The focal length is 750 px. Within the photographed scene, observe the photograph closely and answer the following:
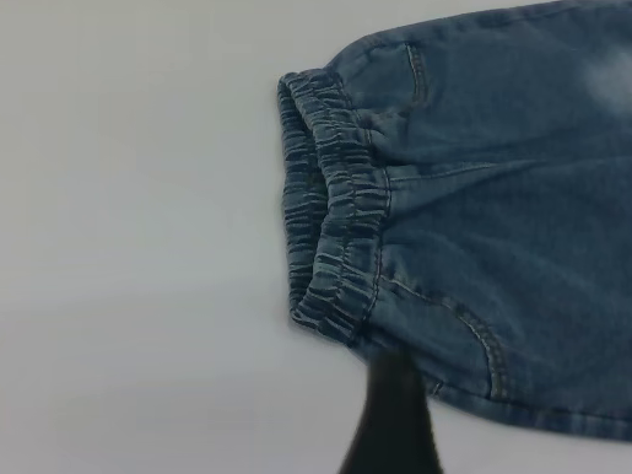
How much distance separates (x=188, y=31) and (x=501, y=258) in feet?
1.12

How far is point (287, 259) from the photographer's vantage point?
0.52m

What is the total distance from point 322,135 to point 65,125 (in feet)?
0.67

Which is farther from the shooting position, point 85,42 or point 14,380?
point 85,42

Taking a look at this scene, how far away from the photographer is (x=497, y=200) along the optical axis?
0.54 m

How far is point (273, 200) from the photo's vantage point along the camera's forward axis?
1.834ft

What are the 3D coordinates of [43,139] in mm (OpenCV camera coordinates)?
(-210, -75, 580)

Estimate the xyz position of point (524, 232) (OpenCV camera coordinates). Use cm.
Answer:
(14.7, -0.3, 53.4)

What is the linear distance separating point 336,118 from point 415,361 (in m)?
0.20

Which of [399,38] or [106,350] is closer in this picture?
[106,350]

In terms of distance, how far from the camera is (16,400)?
1.508ft

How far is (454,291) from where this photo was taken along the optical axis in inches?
19.86

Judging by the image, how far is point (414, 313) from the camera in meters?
0.49

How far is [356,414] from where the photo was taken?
18.51 inches

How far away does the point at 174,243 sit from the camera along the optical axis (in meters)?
0.53

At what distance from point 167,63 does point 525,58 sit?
1.002ft

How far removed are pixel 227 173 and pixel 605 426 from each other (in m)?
0.31

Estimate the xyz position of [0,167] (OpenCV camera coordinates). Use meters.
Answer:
(-0.235, -0.052, 0.561)

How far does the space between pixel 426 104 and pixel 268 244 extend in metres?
0.18

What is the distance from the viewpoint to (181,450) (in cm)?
45.1
